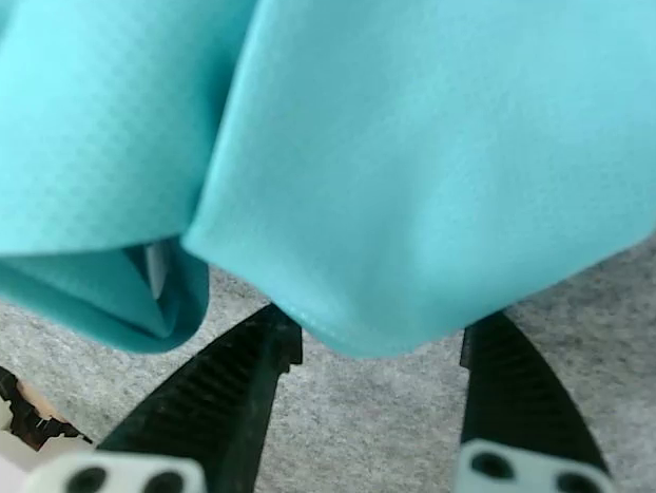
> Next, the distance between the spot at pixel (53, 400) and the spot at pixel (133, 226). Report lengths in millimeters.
207 millimetres
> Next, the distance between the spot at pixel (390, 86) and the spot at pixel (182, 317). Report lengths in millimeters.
77 millimetres
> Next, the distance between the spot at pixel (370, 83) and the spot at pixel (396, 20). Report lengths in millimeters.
10 millimetres
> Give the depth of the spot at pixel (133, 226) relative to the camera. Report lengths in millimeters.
62 millimetres
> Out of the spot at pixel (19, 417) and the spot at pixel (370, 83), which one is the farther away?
the spot at pixel (19, 417)
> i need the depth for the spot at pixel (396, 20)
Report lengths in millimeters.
72 millimetres
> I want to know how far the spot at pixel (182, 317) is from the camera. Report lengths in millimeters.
120 millimetres
